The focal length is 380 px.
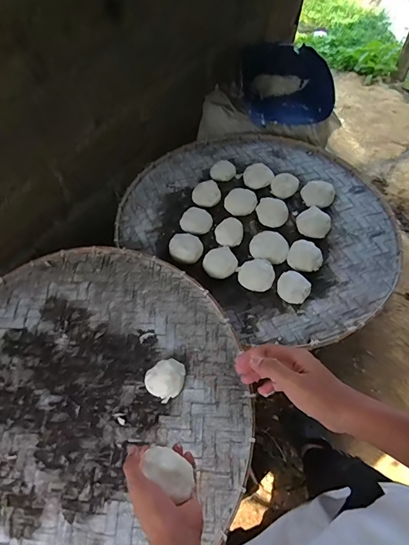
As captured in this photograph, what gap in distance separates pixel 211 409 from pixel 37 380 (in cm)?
36.2

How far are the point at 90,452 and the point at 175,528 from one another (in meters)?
0.341

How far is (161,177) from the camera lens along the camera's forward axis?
109.9 cm

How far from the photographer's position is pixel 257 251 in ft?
3.030

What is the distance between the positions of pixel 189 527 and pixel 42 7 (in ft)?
2.909

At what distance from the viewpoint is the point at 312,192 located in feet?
3.304

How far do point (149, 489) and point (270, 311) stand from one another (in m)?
0.488

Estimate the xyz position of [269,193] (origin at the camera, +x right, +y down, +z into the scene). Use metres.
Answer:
(0.180, -0.219, 1.039)

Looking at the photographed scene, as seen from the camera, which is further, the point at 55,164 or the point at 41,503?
the point at 55,164

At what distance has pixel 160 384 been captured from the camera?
0.727m

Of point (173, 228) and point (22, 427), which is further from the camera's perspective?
point (173, 228)

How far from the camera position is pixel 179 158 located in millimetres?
1160

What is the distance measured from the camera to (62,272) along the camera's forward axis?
90.1 centimetres

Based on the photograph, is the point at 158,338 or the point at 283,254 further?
the point at 283,254

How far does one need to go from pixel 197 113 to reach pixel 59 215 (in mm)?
606

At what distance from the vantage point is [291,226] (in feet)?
3.245

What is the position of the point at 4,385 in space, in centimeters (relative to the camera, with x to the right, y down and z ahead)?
(-41.1, 23.1, 77.4)

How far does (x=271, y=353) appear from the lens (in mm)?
472

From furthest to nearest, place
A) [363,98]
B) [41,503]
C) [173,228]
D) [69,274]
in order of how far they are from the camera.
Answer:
[363,98], [173,228], [69,274], [41,503]

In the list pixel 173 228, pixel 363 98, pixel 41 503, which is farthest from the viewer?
pixel 363 98

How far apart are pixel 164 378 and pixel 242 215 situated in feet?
1.626

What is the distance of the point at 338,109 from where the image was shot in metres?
2.456

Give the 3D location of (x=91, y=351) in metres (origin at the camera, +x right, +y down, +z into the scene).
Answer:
(-0.241, 0.169, 0.801)
